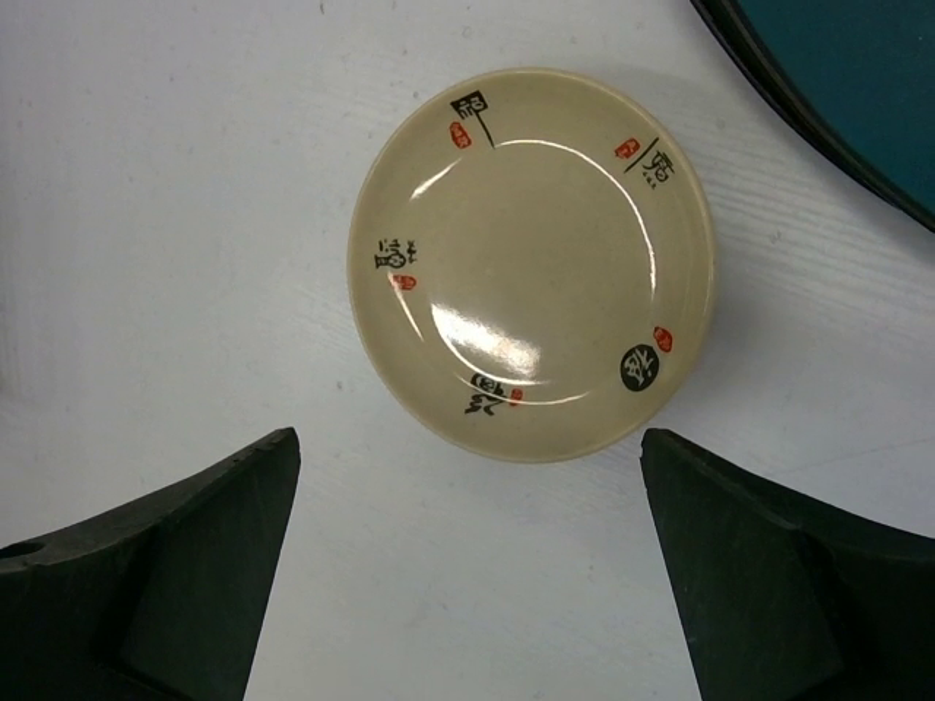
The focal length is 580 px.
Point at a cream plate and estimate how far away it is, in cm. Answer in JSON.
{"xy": [531, 251], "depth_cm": 25.0}
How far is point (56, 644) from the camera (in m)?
0.063
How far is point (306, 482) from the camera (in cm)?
32.1
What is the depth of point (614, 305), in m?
0.236
